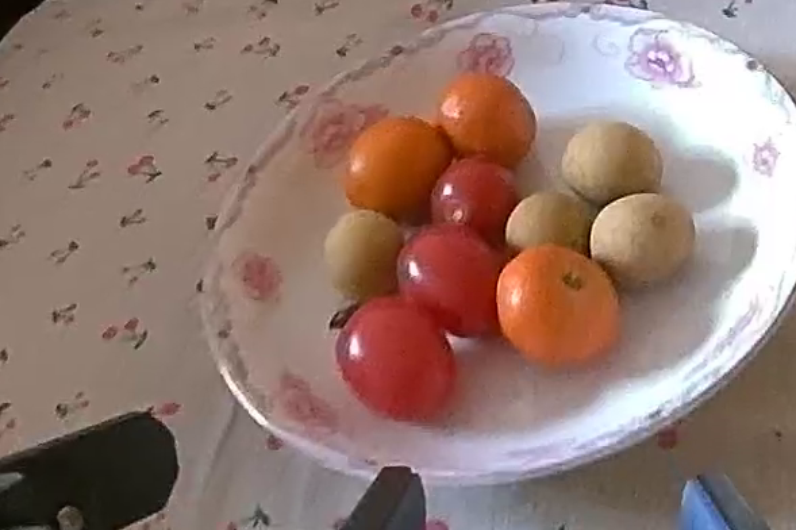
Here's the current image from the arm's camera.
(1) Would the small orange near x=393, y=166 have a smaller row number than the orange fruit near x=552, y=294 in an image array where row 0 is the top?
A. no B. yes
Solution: B
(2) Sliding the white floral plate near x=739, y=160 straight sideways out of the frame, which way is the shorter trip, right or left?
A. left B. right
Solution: B
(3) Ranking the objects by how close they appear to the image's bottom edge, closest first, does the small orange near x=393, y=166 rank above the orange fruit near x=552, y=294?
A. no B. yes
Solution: A
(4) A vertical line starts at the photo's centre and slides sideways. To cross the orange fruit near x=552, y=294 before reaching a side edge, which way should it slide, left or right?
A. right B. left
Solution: A
